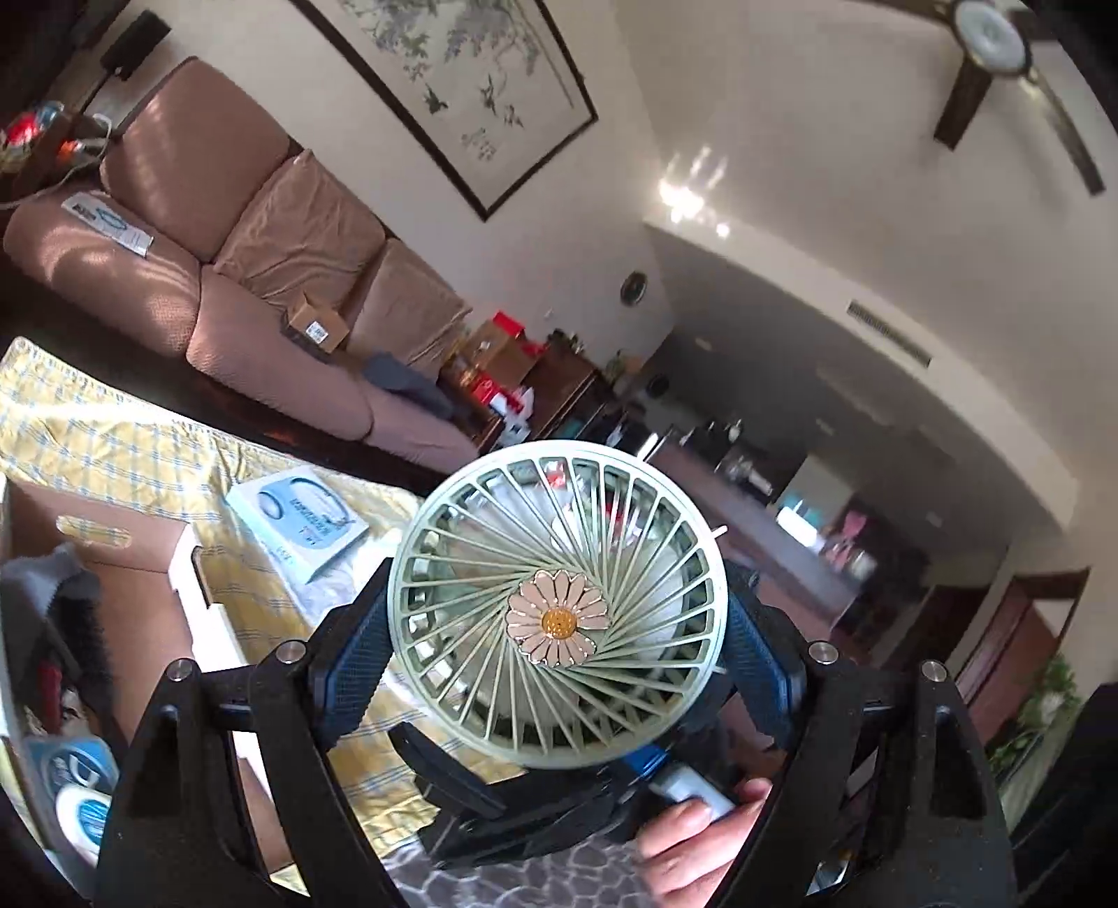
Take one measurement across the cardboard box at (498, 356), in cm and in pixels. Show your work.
Real size ≈ 25.9 cm
Edge pixels: (486, 372), (513, 338)
Size in the image = √((513 - 486)² + (372 - 338)²) = 43 px
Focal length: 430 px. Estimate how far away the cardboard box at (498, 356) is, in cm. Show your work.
Depth = focal length · real size / size in the image = 430 · 25.9 / 43 = 259.0 cm
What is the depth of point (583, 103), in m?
1.85
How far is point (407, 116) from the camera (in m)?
1.35
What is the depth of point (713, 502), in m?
2.32
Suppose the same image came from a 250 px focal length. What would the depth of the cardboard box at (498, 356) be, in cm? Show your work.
Depth = focal length · real size / size in the image = 250 · 25.9 / 43 = 150.6 cm
